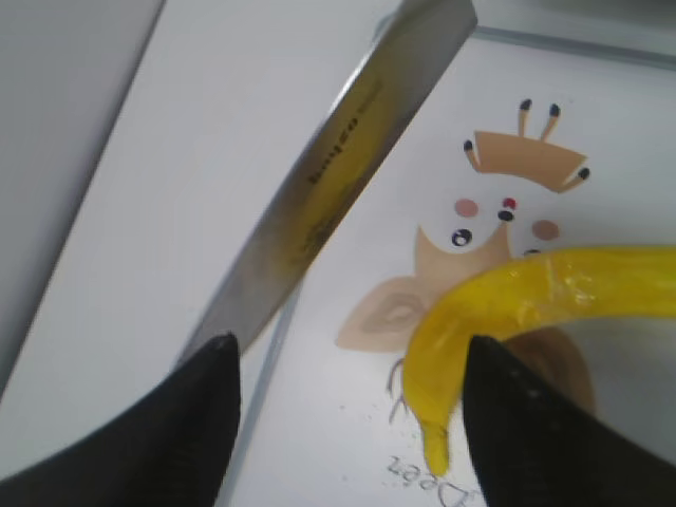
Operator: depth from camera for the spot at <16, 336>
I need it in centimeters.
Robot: 38.6 centimeters
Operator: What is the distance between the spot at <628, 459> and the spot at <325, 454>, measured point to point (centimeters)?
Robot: 24.2 centimeters
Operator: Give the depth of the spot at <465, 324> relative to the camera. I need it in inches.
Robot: 9.9 inches
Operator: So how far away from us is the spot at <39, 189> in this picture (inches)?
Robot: 14.3 inches
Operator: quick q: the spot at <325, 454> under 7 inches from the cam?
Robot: no
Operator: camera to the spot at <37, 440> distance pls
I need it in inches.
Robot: 14.1 inches
